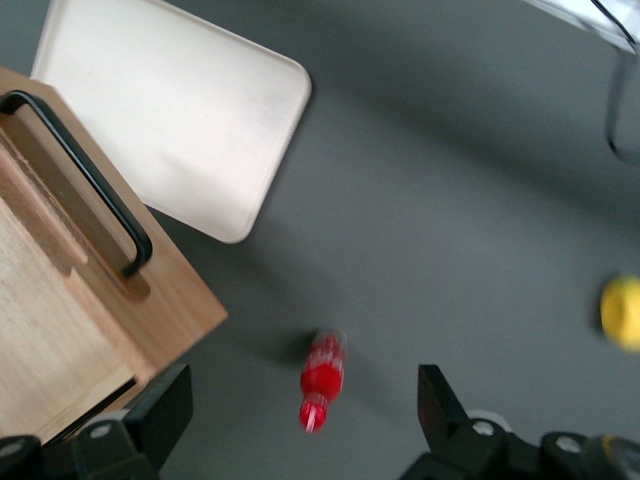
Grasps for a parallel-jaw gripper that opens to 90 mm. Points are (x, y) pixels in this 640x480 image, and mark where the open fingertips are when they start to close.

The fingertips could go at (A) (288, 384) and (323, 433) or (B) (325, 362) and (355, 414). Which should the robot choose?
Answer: A

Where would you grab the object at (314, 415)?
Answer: [[294, 390], [340, 402]]

